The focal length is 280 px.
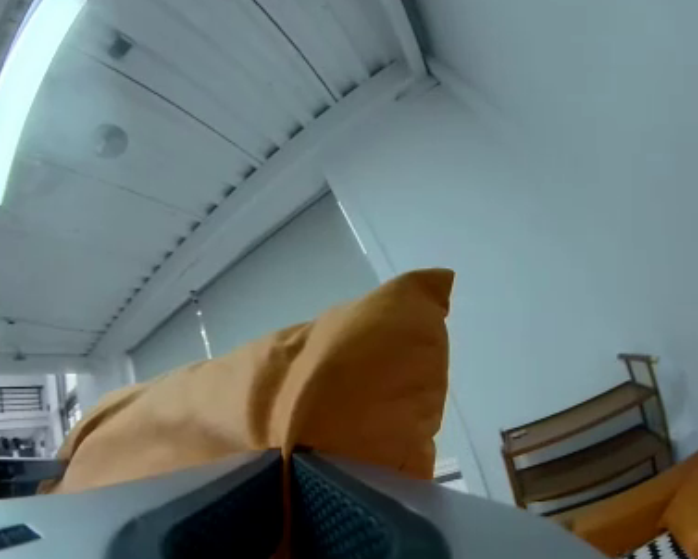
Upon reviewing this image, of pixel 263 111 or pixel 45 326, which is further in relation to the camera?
pixel 45 326

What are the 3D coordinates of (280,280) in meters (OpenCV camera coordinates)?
(-0.540, 0.004, 2.169)

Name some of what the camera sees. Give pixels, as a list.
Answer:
- long strip light (28,67)

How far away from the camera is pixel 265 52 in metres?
1.363

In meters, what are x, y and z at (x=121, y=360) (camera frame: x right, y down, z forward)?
(-3.083, 1.074, 2.916)

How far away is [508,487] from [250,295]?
2.201 metres

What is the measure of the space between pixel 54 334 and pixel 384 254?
411.2 centimetres

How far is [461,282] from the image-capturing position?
57.40 inches

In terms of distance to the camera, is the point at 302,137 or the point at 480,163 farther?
the point at 302,137

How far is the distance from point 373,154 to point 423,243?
2.339 feet

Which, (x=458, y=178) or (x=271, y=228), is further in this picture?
(x=271, y=228)

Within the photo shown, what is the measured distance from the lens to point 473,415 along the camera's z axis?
1291 millimetres

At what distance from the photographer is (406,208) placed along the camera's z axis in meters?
1.662

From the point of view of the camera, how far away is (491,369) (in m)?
1.311

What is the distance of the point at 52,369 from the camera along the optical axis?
252.7 cm

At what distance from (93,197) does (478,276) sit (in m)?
2.551

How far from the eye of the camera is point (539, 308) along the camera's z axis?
4.202 ft

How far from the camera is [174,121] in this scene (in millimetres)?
1427
